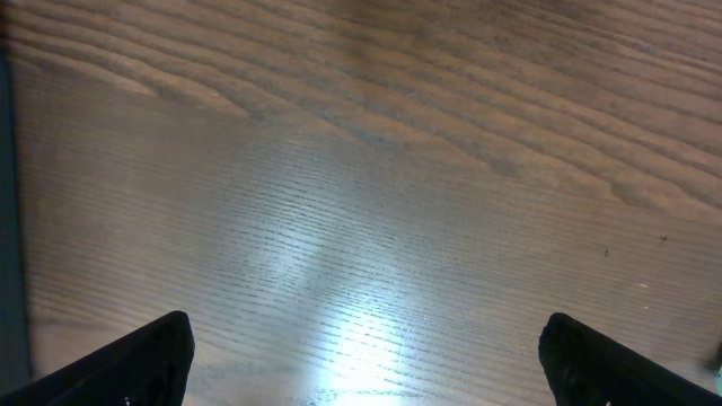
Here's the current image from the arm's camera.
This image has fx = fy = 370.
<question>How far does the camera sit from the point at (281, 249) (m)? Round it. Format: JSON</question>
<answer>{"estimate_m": 0.26}</answer>
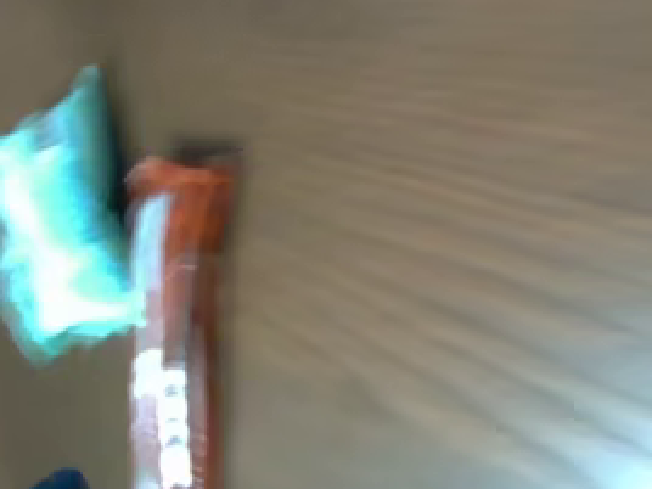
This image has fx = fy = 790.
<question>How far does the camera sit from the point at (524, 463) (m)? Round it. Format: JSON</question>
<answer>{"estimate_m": 0.25}</answer>
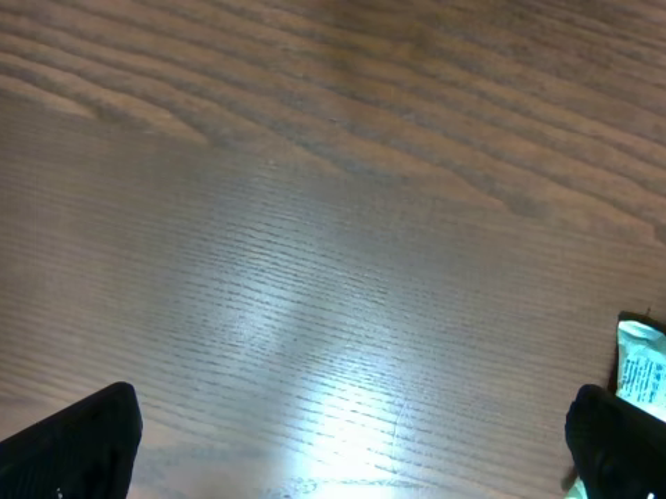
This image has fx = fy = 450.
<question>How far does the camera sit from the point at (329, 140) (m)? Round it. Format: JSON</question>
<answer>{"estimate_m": 0.23}</answer>
